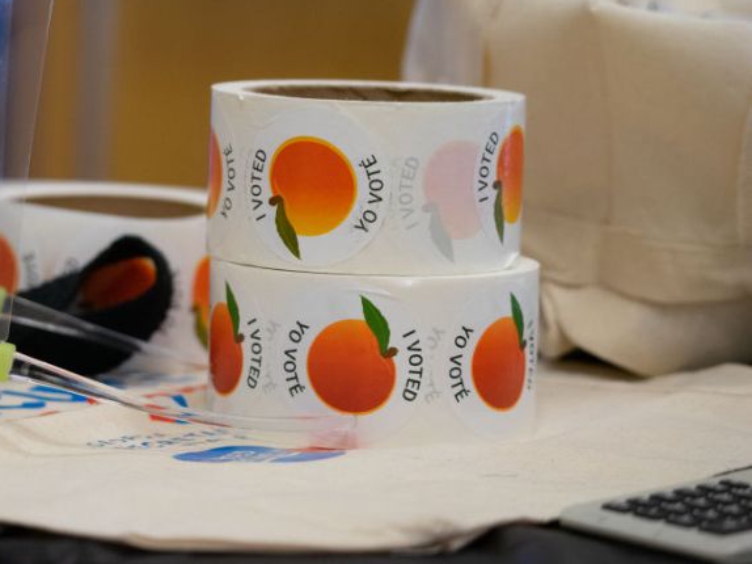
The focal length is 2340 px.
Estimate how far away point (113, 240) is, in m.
0.821
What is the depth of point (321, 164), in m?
0.705
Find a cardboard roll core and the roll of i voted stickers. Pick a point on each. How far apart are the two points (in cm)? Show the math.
Cardboard roll core: pixel (366, 93), depth ~ 78.4 cm
Roll of i voted stickers: pixel (377, 350), depth ~ 70.4 cm
Offset in the image plane ~ 8.0 cm
Depth offset = 78.4 - 70.4 = 8.0 cm
Straight-line distance = sqrt(offset in the image plane**2 + depth offset**2) = sqrt(8.0**2 + 8.0**2) = 11.3 cm
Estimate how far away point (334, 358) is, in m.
0.706
